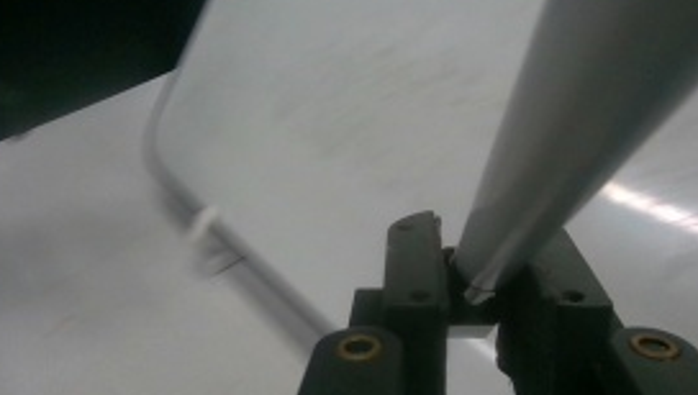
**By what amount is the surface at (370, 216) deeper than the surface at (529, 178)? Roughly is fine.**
178 mm

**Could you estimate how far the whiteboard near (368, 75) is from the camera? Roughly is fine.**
263 mm

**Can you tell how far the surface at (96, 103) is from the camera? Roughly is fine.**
576 mm

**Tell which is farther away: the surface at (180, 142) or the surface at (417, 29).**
the surface at (180, 142)

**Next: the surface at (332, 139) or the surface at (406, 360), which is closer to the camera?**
the surface at (406, 360)

